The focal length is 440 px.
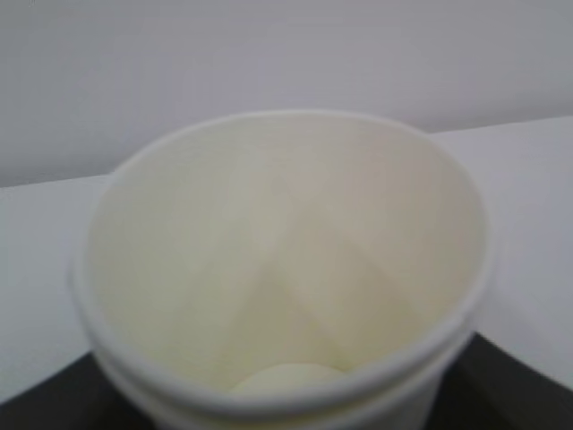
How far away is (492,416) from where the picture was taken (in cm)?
6.3

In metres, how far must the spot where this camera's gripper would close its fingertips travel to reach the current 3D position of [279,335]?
0.02

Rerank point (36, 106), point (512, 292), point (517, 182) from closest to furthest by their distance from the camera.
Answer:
point (512, 292) < point (517, 182) < point (36, 106)

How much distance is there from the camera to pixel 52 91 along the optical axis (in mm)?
272

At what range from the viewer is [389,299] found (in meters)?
0.12

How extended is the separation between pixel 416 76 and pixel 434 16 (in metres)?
0.04

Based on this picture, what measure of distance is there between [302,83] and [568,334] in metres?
0.21

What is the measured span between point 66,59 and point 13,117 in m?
0.05

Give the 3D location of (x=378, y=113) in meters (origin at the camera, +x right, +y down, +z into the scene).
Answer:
(0.066, -0.063, 0.318)

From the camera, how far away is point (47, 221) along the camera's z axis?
0.24m

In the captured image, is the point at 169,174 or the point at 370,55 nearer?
the point at 169,174

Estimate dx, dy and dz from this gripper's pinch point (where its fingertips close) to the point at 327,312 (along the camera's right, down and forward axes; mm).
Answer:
(10, 3, 15)

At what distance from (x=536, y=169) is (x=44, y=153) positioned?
0.991 feet

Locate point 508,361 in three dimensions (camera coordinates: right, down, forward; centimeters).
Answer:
(4.0, 2.9, 8.1)

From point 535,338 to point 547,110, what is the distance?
0.26m

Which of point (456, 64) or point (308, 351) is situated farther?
point (456, 64)

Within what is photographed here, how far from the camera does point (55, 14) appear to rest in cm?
24.9

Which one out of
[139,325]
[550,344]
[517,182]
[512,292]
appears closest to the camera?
[139,325]

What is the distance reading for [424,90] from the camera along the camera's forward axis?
314mm

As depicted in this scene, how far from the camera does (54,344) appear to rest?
0.16 m

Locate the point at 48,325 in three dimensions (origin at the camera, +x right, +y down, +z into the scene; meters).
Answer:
(-0.090, 0.048, 0.169)

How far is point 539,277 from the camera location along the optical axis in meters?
0.17

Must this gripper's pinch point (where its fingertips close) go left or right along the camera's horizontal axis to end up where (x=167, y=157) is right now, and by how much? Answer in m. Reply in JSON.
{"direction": "left", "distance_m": 0.028}

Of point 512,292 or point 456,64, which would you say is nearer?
point 512,292

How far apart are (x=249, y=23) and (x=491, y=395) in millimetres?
248

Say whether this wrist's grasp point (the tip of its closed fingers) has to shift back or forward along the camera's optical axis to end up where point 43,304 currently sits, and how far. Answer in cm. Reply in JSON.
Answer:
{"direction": "forward", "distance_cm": 5.9}

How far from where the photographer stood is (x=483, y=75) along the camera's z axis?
1.036ft
